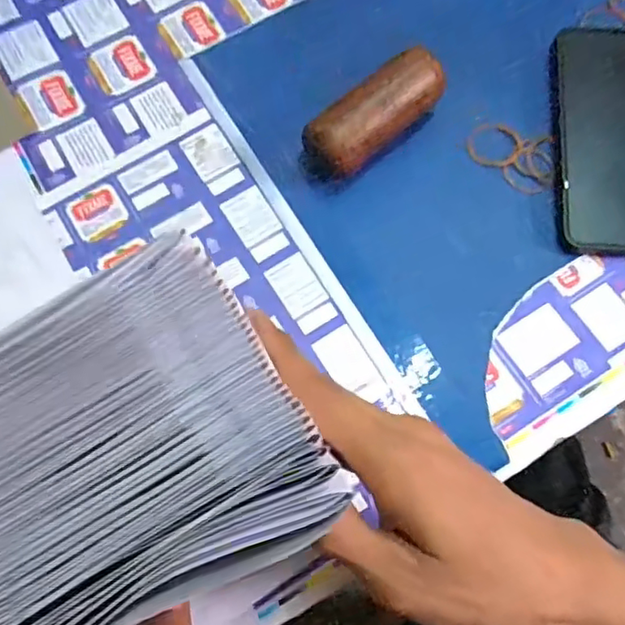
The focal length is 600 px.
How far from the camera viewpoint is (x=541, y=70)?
0.425 m

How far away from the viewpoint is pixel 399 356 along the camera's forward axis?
37.5 cm

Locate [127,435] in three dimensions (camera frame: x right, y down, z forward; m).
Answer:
(-0.053, 0.035, 0.172)

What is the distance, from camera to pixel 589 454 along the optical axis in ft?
3.697

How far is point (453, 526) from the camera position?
0.216m

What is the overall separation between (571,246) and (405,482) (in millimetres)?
242

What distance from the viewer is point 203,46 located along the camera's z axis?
17.55 inches

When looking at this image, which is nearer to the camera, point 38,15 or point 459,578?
point 459,578

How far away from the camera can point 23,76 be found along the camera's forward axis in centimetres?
44.1

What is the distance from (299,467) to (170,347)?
5.1cm

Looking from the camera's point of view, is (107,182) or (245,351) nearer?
(245,351)

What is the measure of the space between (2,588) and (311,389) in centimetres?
12.0

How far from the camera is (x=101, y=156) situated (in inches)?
16.61

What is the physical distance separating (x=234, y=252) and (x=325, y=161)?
8.4cm

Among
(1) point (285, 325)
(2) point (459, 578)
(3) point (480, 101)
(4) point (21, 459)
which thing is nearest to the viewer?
(4) point (21, 459)

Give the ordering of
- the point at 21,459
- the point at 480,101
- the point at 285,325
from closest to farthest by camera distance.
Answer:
1. the point at 21,459
2. the point at 285,325
3. the point at 480,101

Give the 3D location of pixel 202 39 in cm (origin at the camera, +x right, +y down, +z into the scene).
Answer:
(-8.2, -20.3, 44.8)

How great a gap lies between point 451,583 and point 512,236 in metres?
0.248

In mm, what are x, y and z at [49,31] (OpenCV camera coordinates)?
(-198, -212, 453)

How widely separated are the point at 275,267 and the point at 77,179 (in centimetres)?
15.4

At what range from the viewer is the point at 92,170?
41.9 cm

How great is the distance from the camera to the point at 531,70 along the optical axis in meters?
0.426

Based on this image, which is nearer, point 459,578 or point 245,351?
point 245,351
